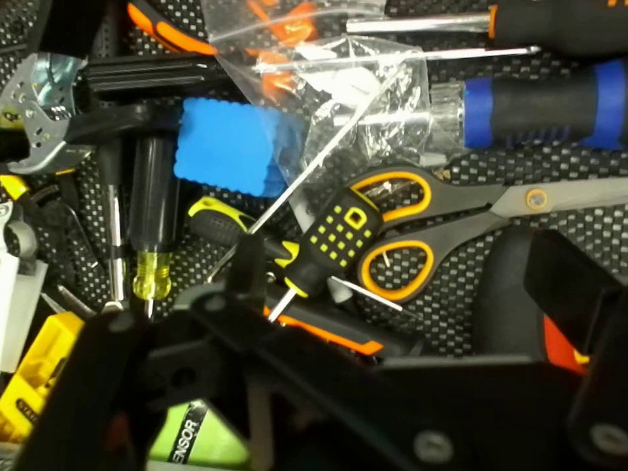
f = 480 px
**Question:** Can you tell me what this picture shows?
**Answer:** A robot's gripper is over a cluttered collection of hand tools, including screwdrivers and scissors, lying on a dark textured surface.

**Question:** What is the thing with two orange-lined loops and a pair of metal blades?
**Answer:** It is a pair of scissors.

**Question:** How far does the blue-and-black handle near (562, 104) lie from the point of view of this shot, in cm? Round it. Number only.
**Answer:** 26

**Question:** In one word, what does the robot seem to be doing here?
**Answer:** Grasping

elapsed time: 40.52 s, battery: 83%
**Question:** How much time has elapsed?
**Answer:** The elapsed time is 40.52 s.

